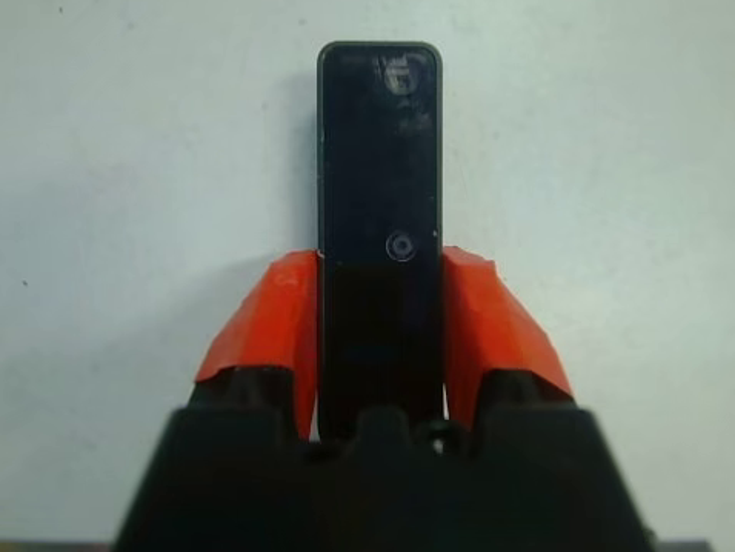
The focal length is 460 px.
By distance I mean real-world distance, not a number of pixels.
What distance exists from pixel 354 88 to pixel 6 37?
10.4cm

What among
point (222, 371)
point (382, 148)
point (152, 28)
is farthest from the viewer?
point (152, 28)

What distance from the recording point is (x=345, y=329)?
11.4 centimetres

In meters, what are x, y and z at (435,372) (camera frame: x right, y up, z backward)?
(0.017, -0.024, -0.113)

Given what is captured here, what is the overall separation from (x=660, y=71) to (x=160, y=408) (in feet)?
0.587

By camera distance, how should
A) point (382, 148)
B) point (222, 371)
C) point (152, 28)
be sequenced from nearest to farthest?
point (222, 371)
point (382, 148)
point (152, 28)

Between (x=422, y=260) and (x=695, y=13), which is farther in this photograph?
(x=695, y=13)

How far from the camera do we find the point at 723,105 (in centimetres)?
13.8

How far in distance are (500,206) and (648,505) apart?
0.103 m

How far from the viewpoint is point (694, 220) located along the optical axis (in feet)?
0.452

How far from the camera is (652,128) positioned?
13.8 cm

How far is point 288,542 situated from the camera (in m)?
0.046

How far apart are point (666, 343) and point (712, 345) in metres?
0.015

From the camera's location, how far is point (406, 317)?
0.372ft

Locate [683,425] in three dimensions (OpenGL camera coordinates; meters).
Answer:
(0.097, -0.046, -0.137)

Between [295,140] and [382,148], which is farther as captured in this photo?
[295,140]

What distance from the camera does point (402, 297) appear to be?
0.114 meters

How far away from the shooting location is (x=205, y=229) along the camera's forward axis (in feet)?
0.443

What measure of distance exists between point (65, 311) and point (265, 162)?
72mm

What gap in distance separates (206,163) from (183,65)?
2.8 cm

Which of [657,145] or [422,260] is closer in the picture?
[422,260]

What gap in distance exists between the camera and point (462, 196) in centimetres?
13.7

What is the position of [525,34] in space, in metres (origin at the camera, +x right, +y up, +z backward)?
(0.046, 0.070, -0.137)
